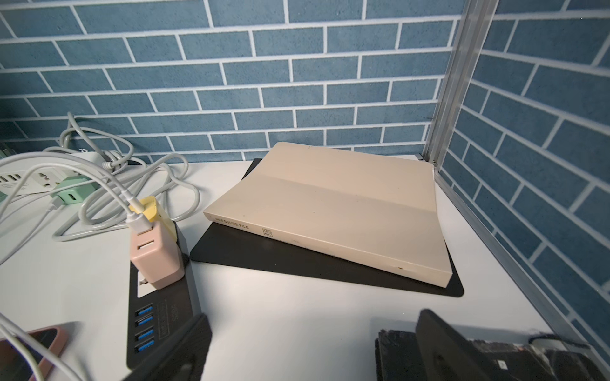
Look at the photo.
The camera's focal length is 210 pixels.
The gap from the gripper tips to the beige file at (x=329, y=203) is around 217 mm.
The yellow charger at (x=151, y=208) lies roughly 202 mm from the fingertips.
The horizontal offset in the image from the tool tip to the pink charger at (x=154, y=257) is 131 mm to the left.
The black power strip at (x=161, y=316) is located 155 mm from the end effector's fingertips.
Only counting the approach direction, the pink charger at (x=154, y=257) is forward of the fingertip plane by 78 mm.
